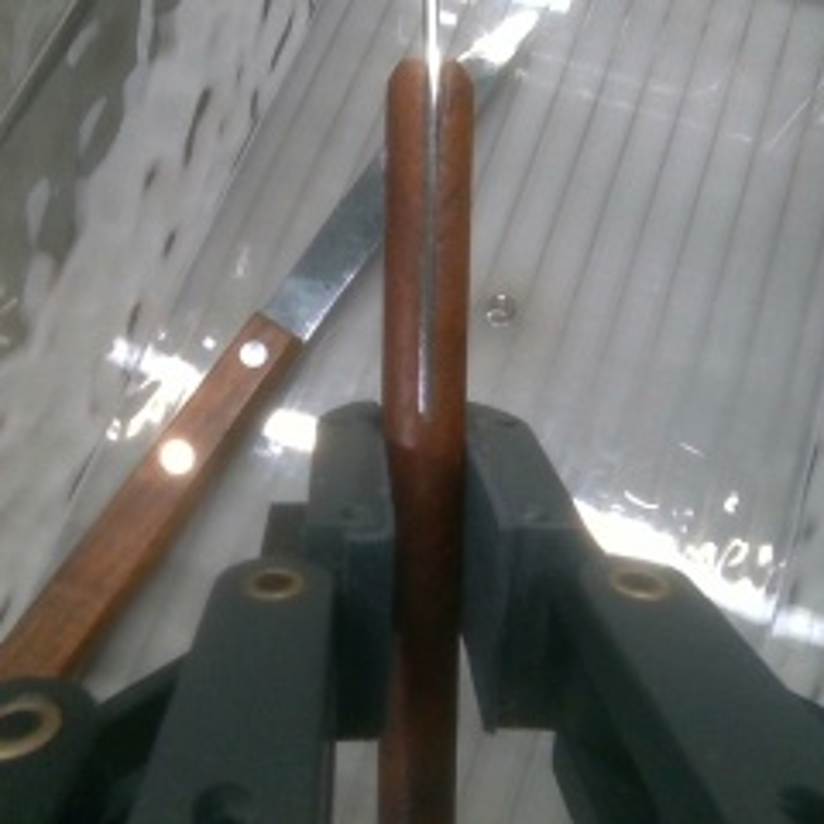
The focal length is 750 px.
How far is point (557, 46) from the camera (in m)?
0.199
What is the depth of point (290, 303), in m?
0.175
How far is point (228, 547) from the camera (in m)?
0.162
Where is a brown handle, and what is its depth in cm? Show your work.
Pixel: (101, 575)
Edges: (114, 497), (172, 540)
Size in the image = √((172 − 114)² + (540 − 497)²) = 72 px
Actual size ≈ 1.5 cm
Depth = focal length × actual size / size in the image = 750 × 1.5 / 72 = 15.6 cm
